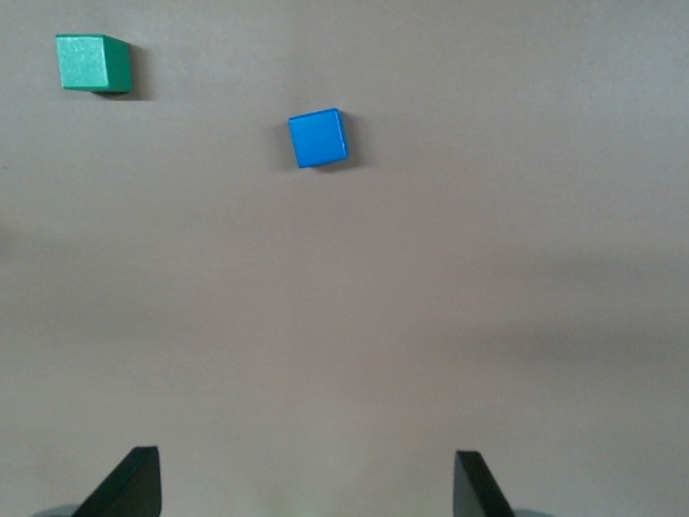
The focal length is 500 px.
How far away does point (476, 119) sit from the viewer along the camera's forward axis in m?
0.528

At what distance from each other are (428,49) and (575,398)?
438 millimetres

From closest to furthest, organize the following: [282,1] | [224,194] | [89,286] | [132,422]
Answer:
[282,1] → [224,194] → [89,286] → [132,422]

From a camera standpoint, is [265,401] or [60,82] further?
[265,401]

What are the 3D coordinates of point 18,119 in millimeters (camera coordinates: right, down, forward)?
(-361, -154, 557)

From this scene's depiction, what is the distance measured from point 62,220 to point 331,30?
14.69 inches

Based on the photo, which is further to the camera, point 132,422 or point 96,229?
point 132,422

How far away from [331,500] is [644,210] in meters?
0.524

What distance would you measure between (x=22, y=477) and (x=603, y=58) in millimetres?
889

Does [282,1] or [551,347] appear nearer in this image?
[282,1]

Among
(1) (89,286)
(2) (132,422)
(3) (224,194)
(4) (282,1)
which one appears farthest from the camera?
(2) (132,422)

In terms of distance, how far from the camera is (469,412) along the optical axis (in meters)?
0.612

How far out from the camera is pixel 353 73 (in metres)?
0.524

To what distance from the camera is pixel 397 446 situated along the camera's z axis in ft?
2.068

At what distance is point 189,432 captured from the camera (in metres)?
0.644

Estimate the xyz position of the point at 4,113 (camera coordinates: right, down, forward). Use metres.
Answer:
(-0.376, -0.161, 0.556)

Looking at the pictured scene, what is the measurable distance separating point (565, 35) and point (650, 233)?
23.0 centimetres

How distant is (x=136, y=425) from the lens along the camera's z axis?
647 mm

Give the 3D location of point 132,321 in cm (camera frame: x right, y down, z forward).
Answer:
(-26.0, 7.7, 61.0)

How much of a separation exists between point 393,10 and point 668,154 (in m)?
0.322

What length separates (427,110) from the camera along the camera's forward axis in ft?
1.734

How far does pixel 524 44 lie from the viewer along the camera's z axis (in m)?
0.507

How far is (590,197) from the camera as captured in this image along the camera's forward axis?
539 mm
